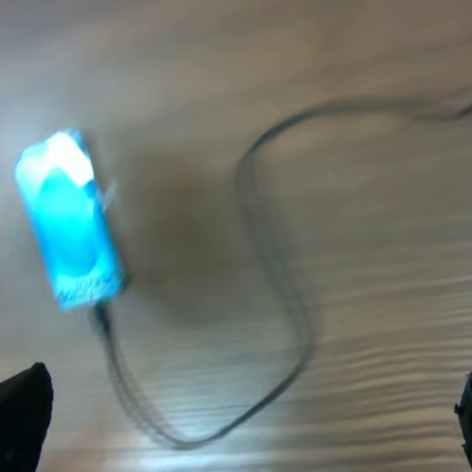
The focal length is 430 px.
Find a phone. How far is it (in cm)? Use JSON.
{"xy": [55, 172], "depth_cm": 37.8}
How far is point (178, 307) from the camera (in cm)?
37.4
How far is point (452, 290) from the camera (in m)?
0.322
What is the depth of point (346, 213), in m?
0.334
